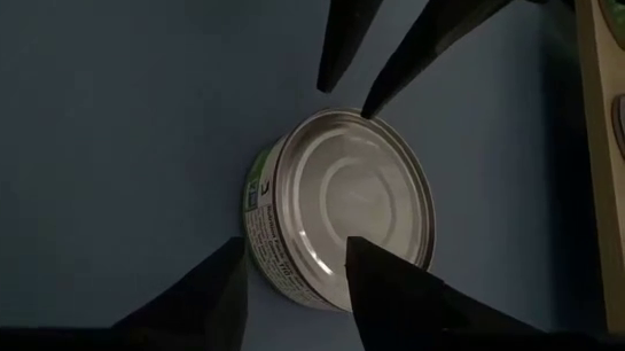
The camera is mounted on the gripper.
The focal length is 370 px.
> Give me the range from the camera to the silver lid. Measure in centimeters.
15.2 cm
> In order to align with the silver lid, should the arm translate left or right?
Right
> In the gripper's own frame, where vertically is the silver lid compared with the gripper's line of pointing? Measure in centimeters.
0.5 cm up
